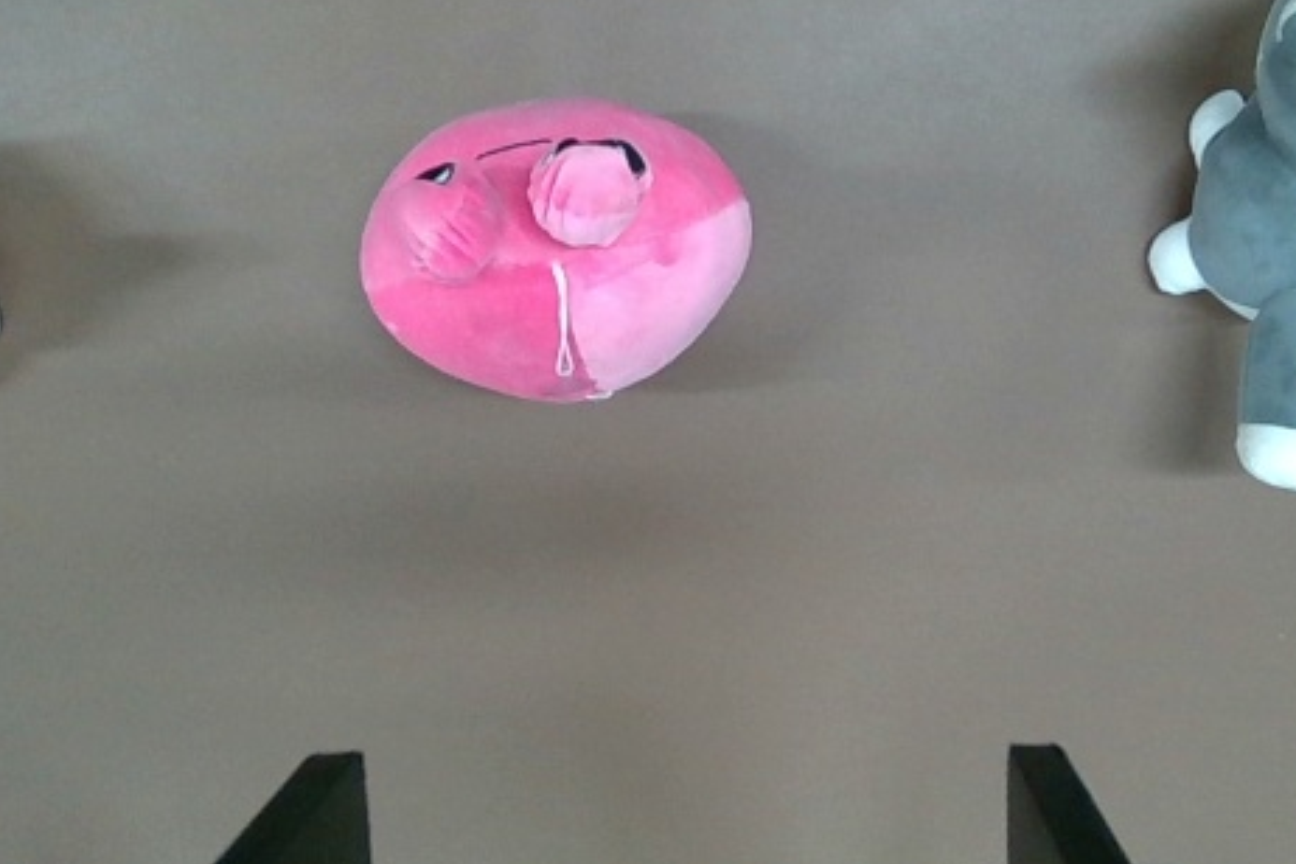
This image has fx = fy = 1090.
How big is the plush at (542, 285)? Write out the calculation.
Physical size: about 14.9 cm
Opposite edges: (506, 394), (603, 102)
Size in pixels = sqrt((603 - 506)^2 + (394 - 102)^2) = 308 px
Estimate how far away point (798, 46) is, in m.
0.592
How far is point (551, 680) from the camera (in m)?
0.668
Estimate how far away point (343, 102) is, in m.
0.602
